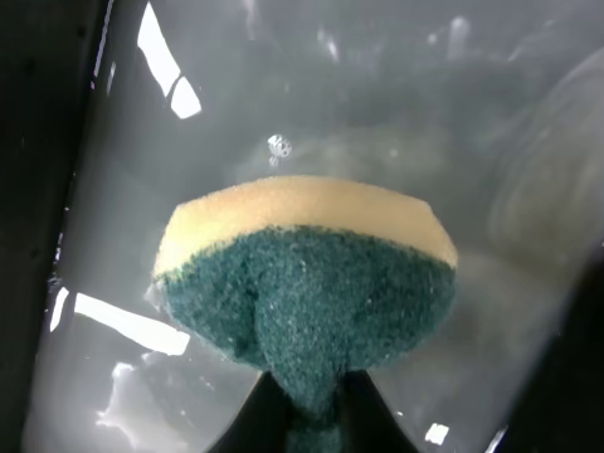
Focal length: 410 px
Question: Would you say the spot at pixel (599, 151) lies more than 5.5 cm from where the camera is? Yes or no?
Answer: Yes

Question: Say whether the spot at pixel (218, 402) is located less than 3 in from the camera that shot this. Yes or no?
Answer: No

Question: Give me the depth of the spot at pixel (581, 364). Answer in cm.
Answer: 13.0 cm

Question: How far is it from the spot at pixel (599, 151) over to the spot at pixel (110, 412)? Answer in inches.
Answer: 7.6 in

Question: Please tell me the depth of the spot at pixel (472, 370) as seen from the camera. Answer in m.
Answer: 0.147 m

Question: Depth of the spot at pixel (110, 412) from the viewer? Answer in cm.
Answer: 15.4 cm

